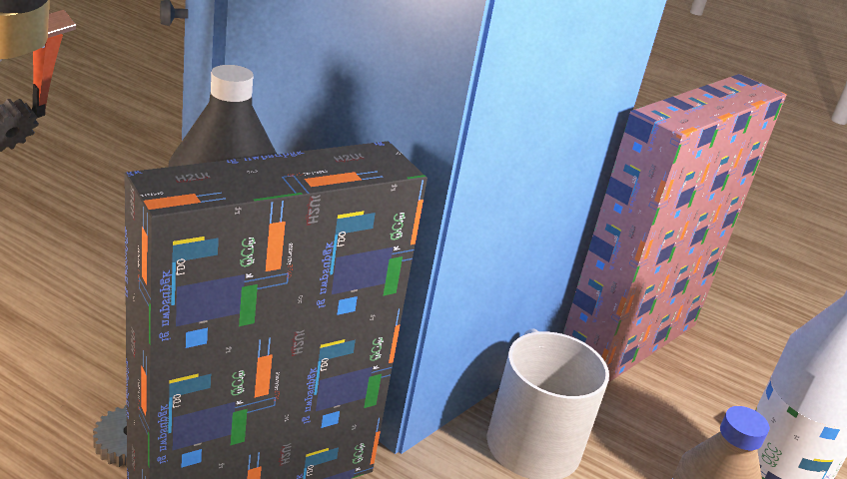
Question: The box @ <669, 217> — depth? Answer in a sentence.
Answer: In camera coordinates, the box @ <669, 217> has a depth of 33.7 inches.

Question: Distance of point <228, 409> from the lens? Answer in a sentence.
Answer: Measured from the camera, point <228, 409> is 26.5 inches away.

Question: From the camera, how far is the mug @ <540, 417>? Answer in a sentence.
Answer: From the lens, the mug @ <540, 417> is about 31.1 inches away.

Question: For my depth test, please say which of point <453, 85> and point <812, 297> is the farther object. Answer in a sentence.
Answer: Between point <453, 85> and point <812, 297>, the object deeper in the scene is point <812, 297>.

Question: I'm wondering how far the mug @ <540, 417> is from the box @ <669, 217>. Answer in a sentence.
Answer: From the box @ <669, 217> to the mug @ <540, 417> it is 8.7 inches.

Question: Depth to point <219, 73>, please. Answer in a sentence.
Answer: Point <219, 73> is at a depth of 27.0 inches.

Question: Would point <684, 295> be more than 70 inches from the camera in this shot?
Answer: No.

Question: Point <530, 379> and point <181, 196>: which of them is farther from the lens? Answer in a sentence.
Answer: Comparing point <181, 196> and point <530, 379>, the more distant object is point <530, 379>.

